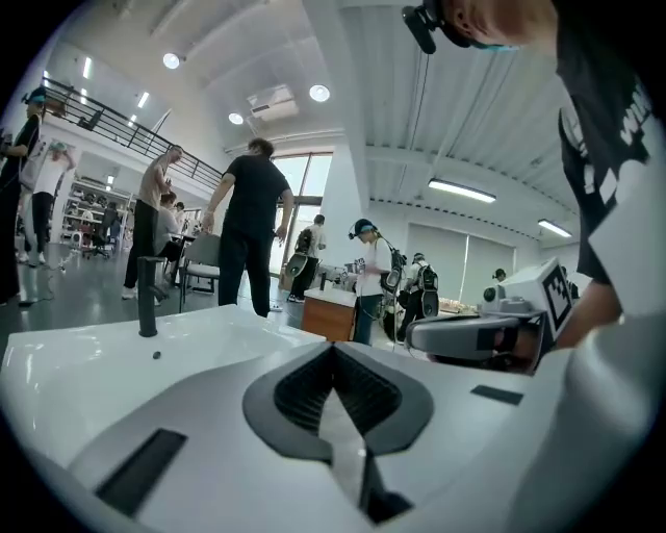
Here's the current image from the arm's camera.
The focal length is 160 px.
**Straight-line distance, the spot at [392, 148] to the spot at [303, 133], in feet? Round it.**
Just about 11 feet.

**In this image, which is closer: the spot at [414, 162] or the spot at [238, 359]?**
Going with the spot at [238, 359].

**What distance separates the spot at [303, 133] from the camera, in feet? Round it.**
13 feet from the camera.

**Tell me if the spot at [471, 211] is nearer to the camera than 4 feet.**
no

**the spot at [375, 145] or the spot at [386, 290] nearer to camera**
The spot at [386, 290] is closest.

